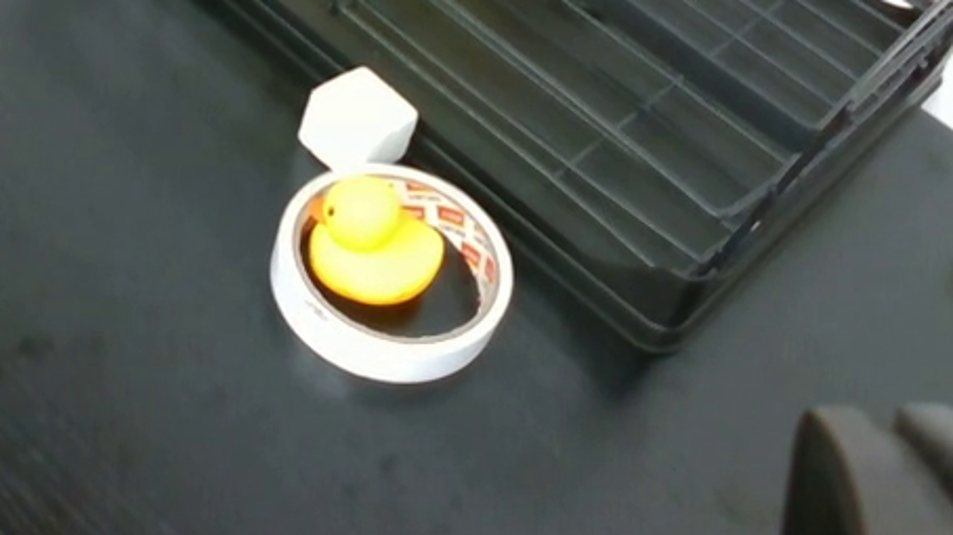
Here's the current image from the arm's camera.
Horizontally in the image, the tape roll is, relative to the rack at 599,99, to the left.
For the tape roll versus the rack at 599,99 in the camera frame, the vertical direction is down.
